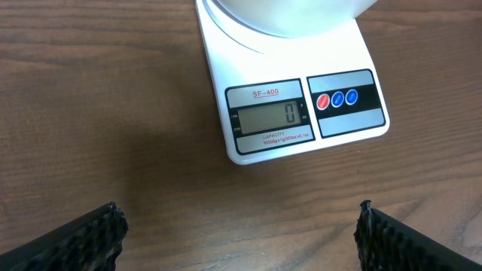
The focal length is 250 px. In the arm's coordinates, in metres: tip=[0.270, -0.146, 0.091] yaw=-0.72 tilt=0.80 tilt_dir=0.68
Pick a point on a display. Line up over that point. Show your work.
Display: at (273, 116)
Spot straight below the gripper: (218, 220)
Error right in the picture ≈ 0.040 m
Error up in the picture ≈ 0.082 m
Picture right, in the arm's axes = (cos(yaw), sin(yaw)) = (cos(-0.72), sin(-0.72)) = (0.752, -0.659)
Picture up, in the arm's axes = (-sin(yaw), cos(yaw)) = (0.659, 0.752)
Move = error right × picture right + error up × picture up = 0.040 × (0.752, -0.659) + 0.082 × (0.659, 0.752) = (0.084, 0.035) m
Target = tip + move = (0.270, -0.146) + (0.084, 0.035) = (0.354, -0.111) m
Length of the move = √(0.084² + 0.035²) = 0.091 m
Lined up before the move (within 0.02 m)? 0.091 ≥ 0.02, so no
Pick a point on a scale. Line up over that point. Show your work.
Scale: at (300, 100)
Spot straight below the gripper: (218, 220)
Error right in the picture ≈ 0.063 m
Error up in the picture ≈ 0.098 m
Picture right, in the arm's axes = (cos(yaw), sin(yaw)) = (cos(-0.72), sin(-0.72)) = (0.752, -0.659)
Picture up, in the arm's axes = (-sin(yaw), cos(yaw)) = (0.659, 0.752)
Move = error right × picture right + error up × picture up = 0.063 × (0.752, -0.659) + 0.098 × (0.659, 0.752) = (0.112, 0.032) m
Target = tip + move = (0.270, -0.146) + (0.112, 0.032) = (0.382, -0.114) m
Length of the move = √(0.112² + 0.032²) = 0.116 m
Lined up before the move (within 0.02 m)? 0.116 ≥ 0.02, so no
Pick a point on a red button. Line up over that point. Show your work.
Red button: at (324, 98)
Spot straight below the gripper: (218, 220)
Error right in the picture ≈ 0.085 m
Error up in the picture ≈ 0.101 m
Picture right, in the arm's axes = (cos(yaw), sin(yaw)) = (cos(-0.72), sin(-0.72)) = (0.752, -0.659)
Picture up, in the arm's axes = (-sin(yaw), cos(yaw)) = (0.659, 0.752)
Move = error right × picture right + error up × picture up = 0.085 × (0.752, -0.659) + 0.101 × (0.659, 0.752) = (0.130, 0.020) m
Target = tip + move = (0.270, -0.146) + (0.130, 0.020) = (0.400, -0.126) m
Length of the move = √(0.130² + 0.020²) = 0.132 m
Lined up before the move (within 0.02 m)? 0.132 ≥ 0.02, so no
